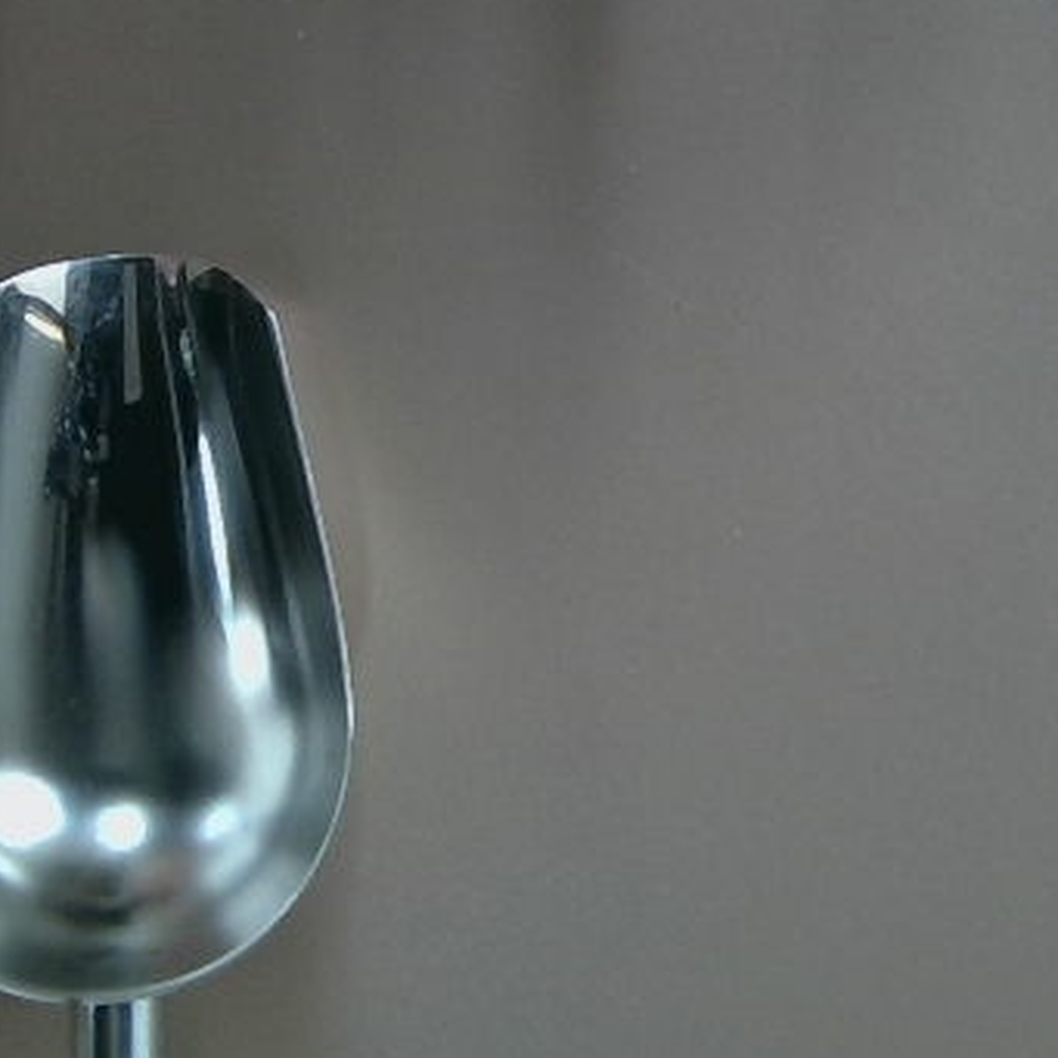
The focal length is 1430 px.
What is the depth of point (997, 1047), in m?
0.337
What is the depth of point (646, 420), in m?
0.326
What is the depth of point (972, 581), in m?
0.332
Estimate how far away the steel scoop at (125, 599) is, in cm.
28.8
